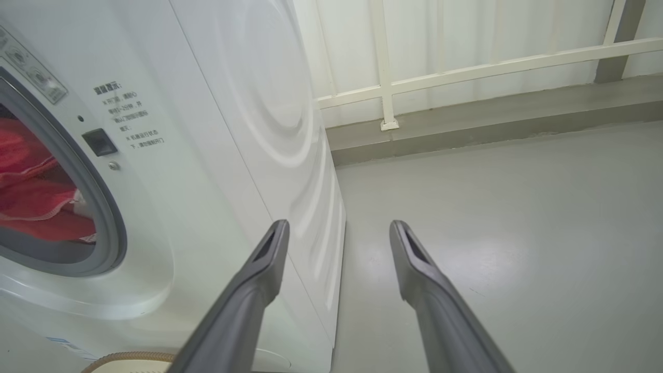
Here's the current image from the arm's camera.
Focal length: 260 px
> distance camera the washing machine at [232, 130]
9.1 in
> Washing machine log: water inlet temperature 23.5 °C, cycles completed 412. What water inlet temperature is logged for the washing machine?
23.5 °C
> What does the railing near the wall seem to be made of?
Painted metal
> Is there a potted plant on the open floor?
No, there isn't.
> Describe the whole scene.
A white front-loading washing machine stands on the left with red fabric visible through its round door. To its right is a smooth grey floor, with a pale railing on a low ledge behind it. The two dark fingers of a gripper reach in from the bottom of the view.
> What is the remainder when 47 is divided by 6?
5
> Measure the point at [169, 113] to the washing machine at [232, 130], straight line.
2.5 in
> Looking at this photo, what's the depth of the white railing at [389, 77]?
35.5 in
